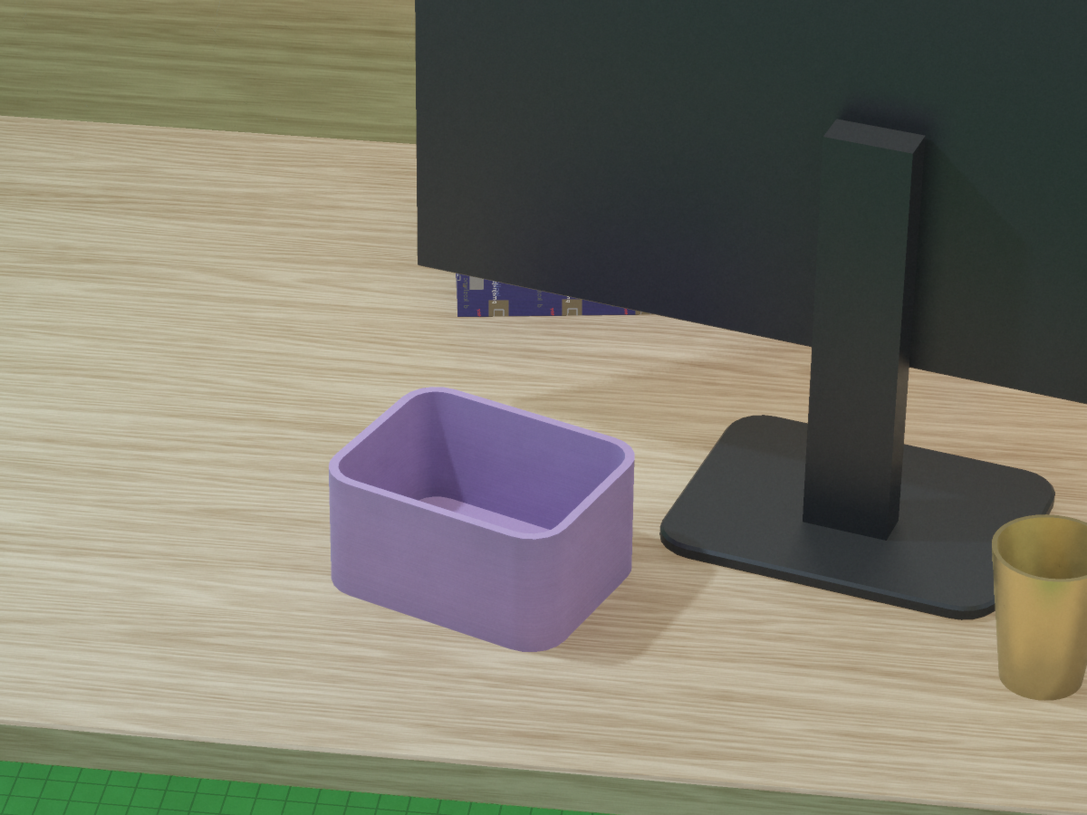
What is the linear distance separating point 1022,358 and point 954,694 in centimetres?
21.0

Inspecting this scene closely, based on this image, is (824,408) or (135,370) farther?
(135,370)

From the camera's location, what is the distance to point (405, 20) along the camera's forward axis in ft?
9.510

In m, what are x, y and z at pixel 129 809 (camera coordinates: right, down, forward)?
(-0.362, 0.351, 3.270)

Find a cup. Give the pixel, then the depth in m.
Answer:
(1041,605), 2.153 m

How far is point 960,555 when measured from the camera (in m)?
2.309

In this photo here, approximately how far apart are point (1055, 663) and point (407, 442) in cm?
43.4

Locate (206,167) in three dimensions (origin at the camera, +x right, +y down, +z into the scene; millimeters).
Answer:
(-248, -177, 2761)

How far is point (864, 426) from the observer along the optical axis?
90.08 inches

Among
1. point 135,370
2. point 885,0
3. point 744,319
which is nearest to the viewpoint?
point 885,0

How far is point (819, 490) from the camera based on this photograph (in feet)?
7.624

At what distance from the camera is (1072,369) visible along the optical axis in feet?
7.359

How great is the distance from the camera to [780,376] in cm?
251.2

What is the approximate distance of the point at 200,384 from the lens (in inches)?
98.25

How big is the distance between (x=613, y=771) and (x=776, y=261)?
13.75 inches

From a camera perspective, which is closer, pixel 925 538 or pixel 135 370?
pixel 925 538

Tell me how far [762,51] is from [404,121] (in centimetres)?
76.4

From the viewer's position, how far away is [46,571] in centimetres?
230.2
